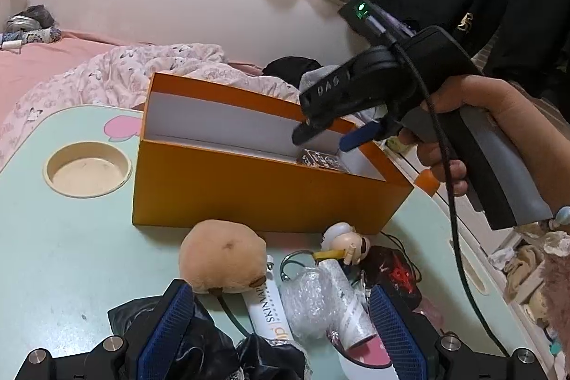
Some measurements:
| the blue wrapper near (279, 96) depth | Not found |
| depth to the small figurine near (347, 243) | 21.0 centimeters |
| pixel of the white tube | (267, 308) |
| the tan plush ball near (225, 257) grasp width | 5.2 centimeters |
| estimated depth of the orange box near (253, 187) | 20.5 centimeters |
